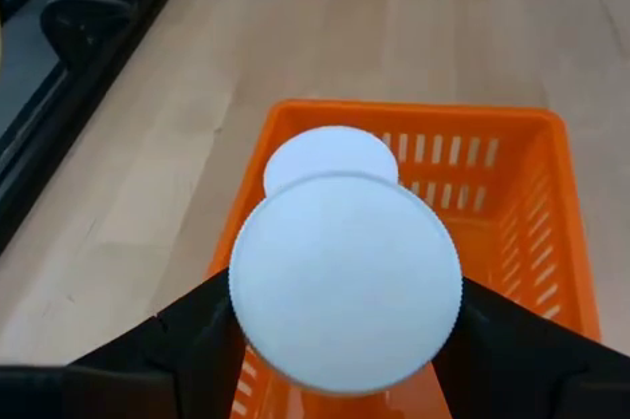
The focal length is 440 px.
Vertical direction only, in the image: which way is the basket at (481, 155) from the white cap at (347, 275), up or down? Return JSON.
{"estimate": "up"}

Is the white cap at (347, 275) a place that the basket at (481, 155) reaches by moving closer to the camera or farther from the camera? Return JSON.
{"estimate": "closer"}

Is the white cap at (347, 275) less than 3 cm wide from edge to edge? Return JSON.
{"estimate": false}

